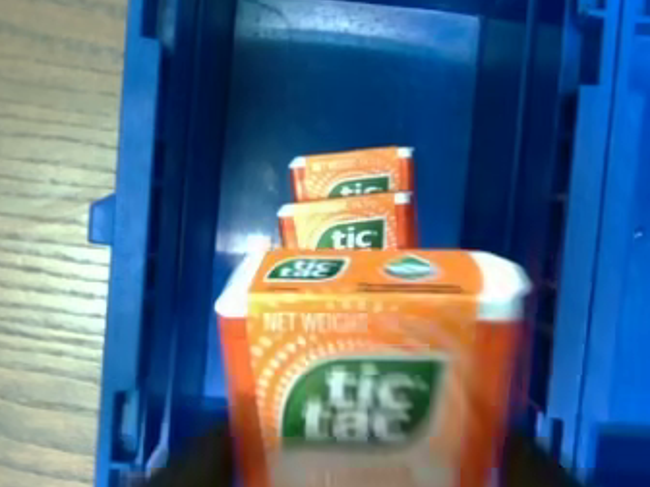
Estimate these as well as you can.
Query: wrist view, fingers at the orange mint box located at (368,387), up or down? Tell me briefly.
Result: Direction: up.
